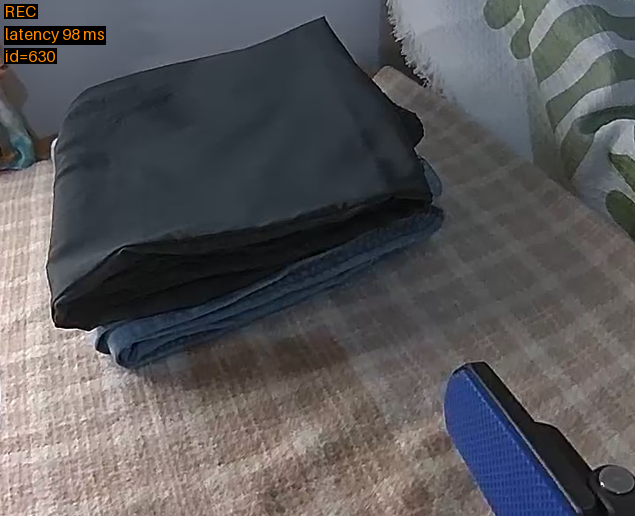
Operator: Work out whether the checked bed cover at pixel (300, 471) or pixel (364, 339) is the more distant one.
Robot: Pixel (364, 339).
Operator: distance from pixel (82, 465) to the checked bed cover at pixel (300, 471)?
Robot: 11cm.
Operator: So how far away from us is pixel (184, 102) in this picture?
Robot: 40cm.
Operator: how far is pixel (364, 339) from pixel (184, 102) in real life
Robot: 23cm.
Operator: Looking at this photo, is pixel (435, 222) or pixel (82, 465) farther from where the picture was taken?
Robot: Pixel (435, 222).
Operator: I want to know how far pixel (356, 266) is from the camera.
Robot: 35cm.
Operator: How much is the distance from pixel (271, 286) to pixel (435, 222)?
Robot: 12cm.
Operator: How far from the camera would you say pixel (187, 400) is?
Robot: 29cm.
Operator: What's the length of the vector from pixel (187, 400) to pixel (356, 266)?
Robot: 13cm.
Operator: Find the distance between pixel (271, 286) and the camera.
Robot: 33cm.
